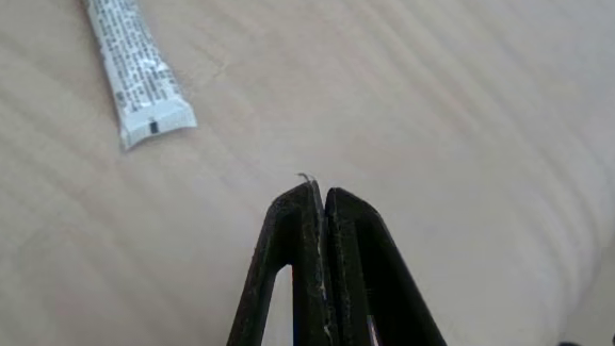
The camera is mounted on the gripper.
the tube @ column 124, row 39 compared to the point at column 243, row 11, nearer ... tube @ column 124, row 39
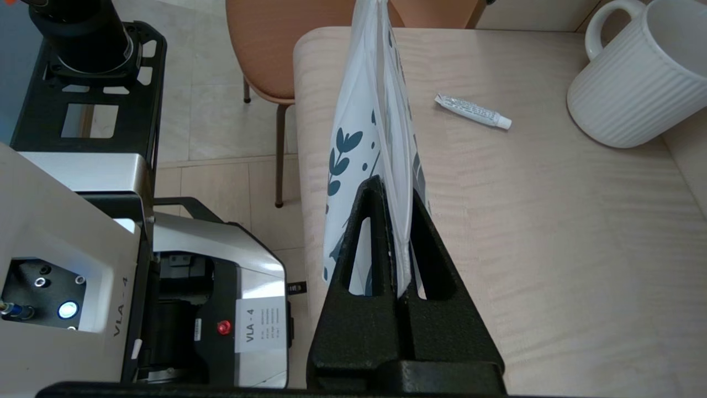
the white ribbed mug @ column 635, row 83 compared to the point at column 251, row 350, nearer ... white ribbed mug @ column 635, row 83
